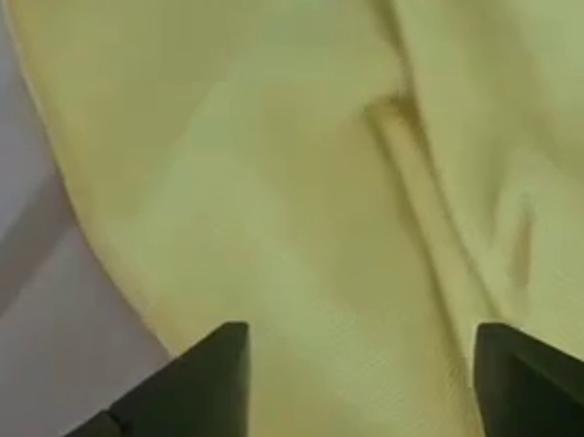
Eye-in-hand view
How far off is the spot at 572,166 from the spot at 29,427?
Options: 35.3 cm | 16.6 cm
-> 16.6 cm
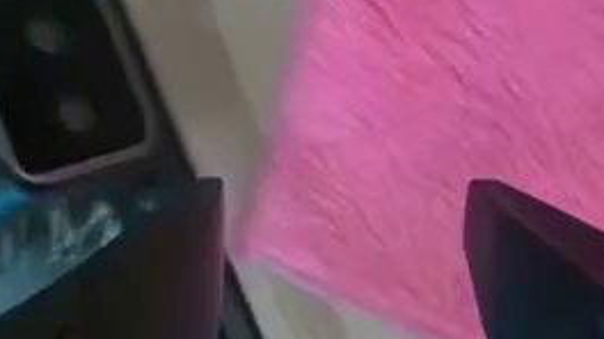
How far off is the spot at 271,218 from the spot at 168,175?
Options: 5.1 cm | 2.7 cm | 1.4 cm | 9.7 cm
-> 2.7 cm
